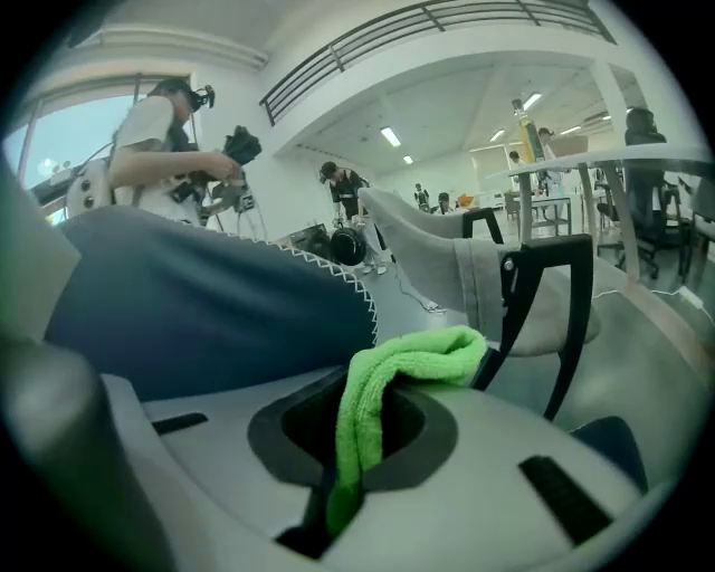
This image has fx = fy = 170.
Query: What's the depth to point (299, 143) in m?
Result: 2.63
Query: is point (412, 294) nearer to camera compared to point (217, 223)
Reply YES or NO.
Result: YES
Query: Where in the image do you see a grey chair, and how far from the camera (in m)?
Result: (447, 268), 0.23 m
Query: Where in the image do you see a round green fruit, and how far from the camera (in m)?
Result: Not in the image
